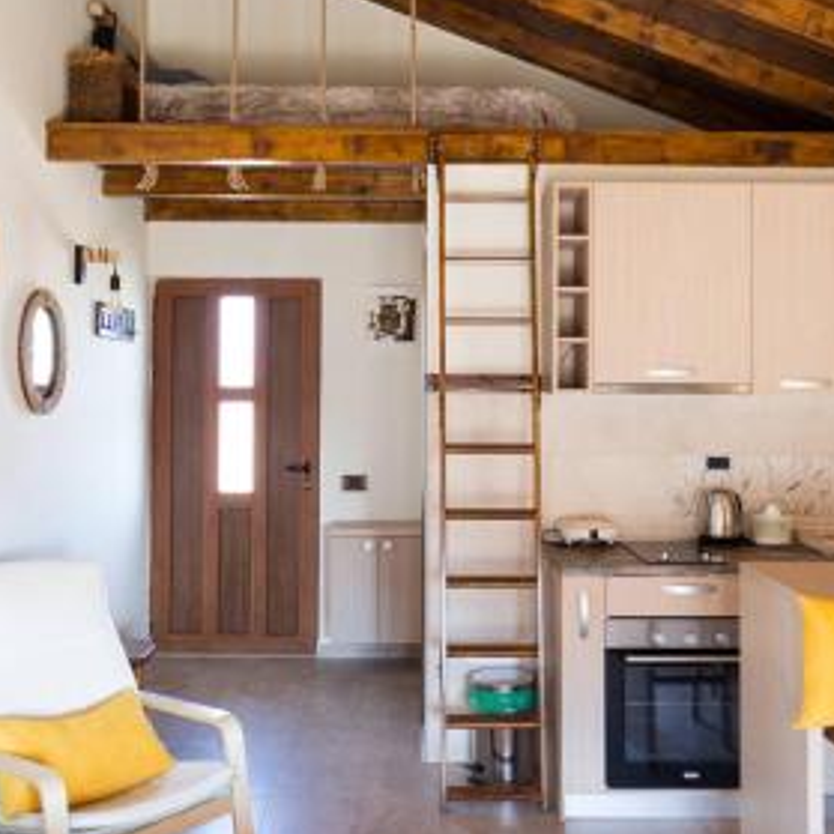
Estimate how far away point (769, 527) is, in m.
4.164
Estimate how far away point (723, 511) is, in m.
4.250
